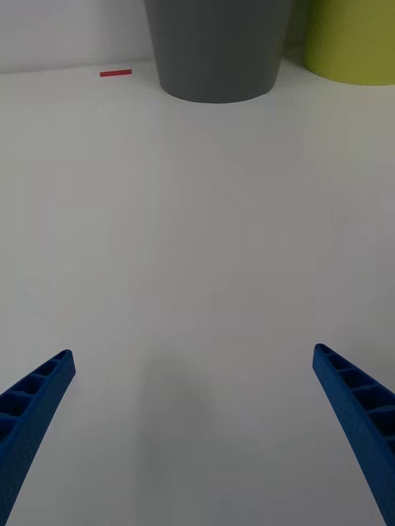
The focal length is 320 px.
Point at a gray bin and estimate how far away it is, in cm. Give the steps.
Pixel: (192, 50)
Opposite edges: (155, 51), (281, 51)
Span in pixels = 281 − 155 = 126 px
Physical span ≈ 14.8 cm
Depth = focal length × physical span / span in pixels = 320 × 14.8 / 126 = 37.6 cm
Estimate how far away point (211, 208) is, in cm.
25.6
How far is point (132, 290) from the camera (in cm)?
20.3
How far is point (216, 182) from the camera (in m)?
0.279
